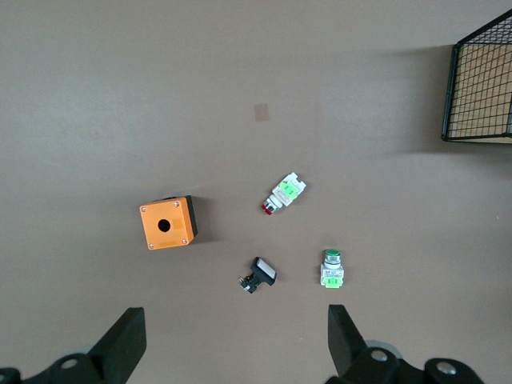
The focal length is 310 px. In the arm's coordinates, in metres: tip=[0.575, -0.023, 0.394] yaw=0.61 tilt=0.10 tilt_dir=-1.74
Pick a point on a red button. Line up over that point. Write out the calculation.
Red button: at (283, 192)
Spot straight below the gripper: (268, 194)
Offset right in the picture ≈ 0.027 m
Offset up in the picture ≈ 0.008 m
Picture right, in the arm's axes = (cos(yaw), sin(yaw)) = (cos(0.61), sin(0.61)) = (0.820, 0.573)
Picture up, in the arm's axes = (-sin(yaw), cos(yaw)) = (-0.573, 0.820)
Move = offset right * picture right + offset up * picture up = 0.027 * (0.820, 0.573) + 0.008 * (-0.573, 0.820) = (0.018, 0.022) m
Goal = tip + move = (0.575, -0.023) + (0.018, 0.022) = (0.593, -0.001) m
Length of the move = sqrt(0.018^2 + 0.022^2) = 0.028 m
Already lined up (within 0.02 m)? 0.028 >= 0.02, so no
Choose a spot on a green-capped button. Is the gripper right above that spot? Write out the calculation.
Green-capped button: at (332, 270)
Spot straight below the gripper: (268, 194)
Offset right in the picture ≈ 0.112 m
Offset up in the picture ≈ -0.132 m
Picture right, in the arm's axes = (cos(yaw), sin(yaw)) = (cos(0.61), sin(0.61)) = (0.820, 0.573)
Picture up, in the arm's axes = (-sin(yaw), cos(yaw)) = (-0.573, 0.820)
Move = offset right * picture right + offset up * picture up = 0.112 * (0.820, 0.573) + (-0.132) * (-0.573, 0.820) = (0.167, -0.044) m
Goal = tip + move = (0.575, -0.023) + (0.167, -0.044) = (0.742, -0.067) m
Length of the move = sqrt(0.167^2 + (-0.044)^2) = 0.173 m
Lined up (within 0.02 m)? 0.173 >= 0.02, so no
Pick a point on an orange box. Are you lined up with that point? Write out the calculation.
Orange box: at (167, 223)
Spot straight below the gripper: (268, 194)
Offset right in the picture ≈ -0.171 m
Offset up in the picture ≈ -0.040 m
Picture right, in the arm's axes = (cos(yaw), sin(yaw)) = (cos(0.61), sin(0.61)) = (0.820, 0.573)
Picture up, in the arm's axes = (-sin(yaw), cos(yaw)) = (-0.573, 0.820)
Move = offset right * picture right + offset up * picture up = -0.171 * (0.820, 0.573) + (-0.040) * (-0.573, 0.820) = (-0.117, -0.131) m
Goal = tip + move = (0.575, -0.023) + (-0.117, -0.131) = (0.458, -0.154) m
Length of the move = sqrt((-0.117)^2 + (-0.131)^2) = 0.176 m
Lined up (within 0.02 m)? 0.176 >= 0.02, so no
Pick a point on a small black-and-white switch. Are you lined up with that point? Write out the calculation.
Small black-and-white switch: at (261, 274)
Spot straight below the gripper: (268, 194)
Offset right in the picture ≈ -0.014 m
Offset up in the picture ≈ -0.138 m
Picture right, in the arm's axes = (cos(yaw), sin(yaw)) = (cos(0.61), sin(0.61)) = (0.820, 0.573)
Picture up, in the arm's axes = (-sin(yaw), cos(yaw)) = (-0.573, 0.820)
Move = offset right * picture right + offset up * picture up = -0.014 * (0.820, 0.573) + (-0.138) * (-0.573, 0.820) = (0.068, -0.121) m
Goal = tip + move = (0.575, -0.023) + (0.068, -0.121) = (0.643, -0.144) m
Length of the move = sqrt(0.068^2 + (-0.121)^2) = 0.139 m
Lined up (within 0.02 m)? 0.139 >= 0.02, so no
